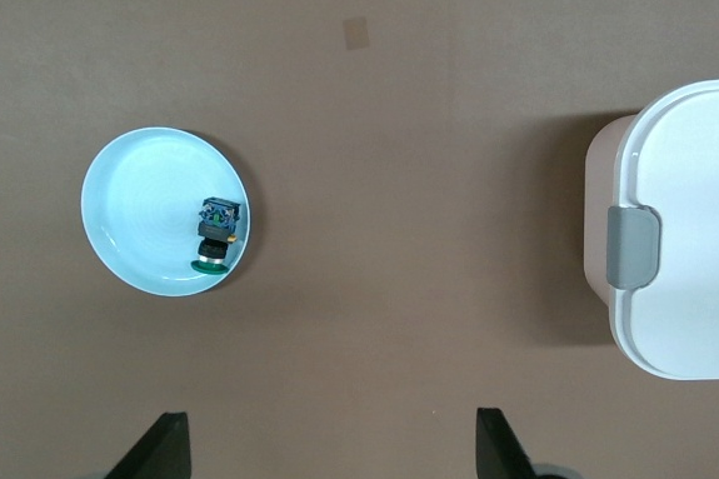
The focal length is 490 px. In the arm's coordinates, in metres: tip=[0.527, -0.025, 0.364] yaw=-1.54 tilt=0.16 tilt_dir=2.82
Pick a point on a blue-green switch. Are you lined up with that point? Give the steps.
Blue-green switch: at (215, 235)
Spot straight below the gripper: (374, 213)
Offset right in the picture ≈ -0.166 m
Offset up in the picture ≈ -0.016 m
Picture right, in the arm's axes = (cos(yaw), sin(yaw)) = (cos(-1.54), sin(-1.54)) = (0.031, -1.000)
Picture up, in the arm's axes = (-sin(yaw), cos(yaw)) = (1.000, 0.031)
Move = offset right × picture right + offset up × picture up = -0.166 × (0.031, -1.000) + (-0.016) × (1.000, 0.031) = (-0.021, 0.166) m
Target = tip + move = (0.527, -0.025) + (-0.021, 0.166) = (0.506, 0.141) m
Distance to move = √((-0.021)² + 0.166²) = 0.167 m
Lined up (within 0.02 m)? 0.167 ≥ 0.02, so no
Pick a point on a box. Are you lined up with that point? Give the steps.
Box: at (702, 180)
Spot straight below the gripper: (374, 213)
Offset right in the picture ≈ 0.247 m
Offset up in the picture ≈ 0.050 m
Picture right, in the arm's axes = (cos(yaw), sin(yaw)) = (cos(-1.54), sin(-1.54)) = (0.031, -1.000)
Picture up, in the arm's axes = (-sin(yaw), cos(yaw)) = (1.000, 0.031)
Move = offset right × picture right + offset up × picture up = 0.247 × (0.031, -1.000) + 0.050 × (1.000, 0.031) = (0.058, -0.245) m
Target = tip + move = (0.527, -0.025) + (0.058, -0.245) = (0.585, -0.270) m
Distance to move = √(0.058² + (-0.245)²) = 0.252 m
Lined up (within 0.02 m)? 0.252 ≥ 0.02, so no
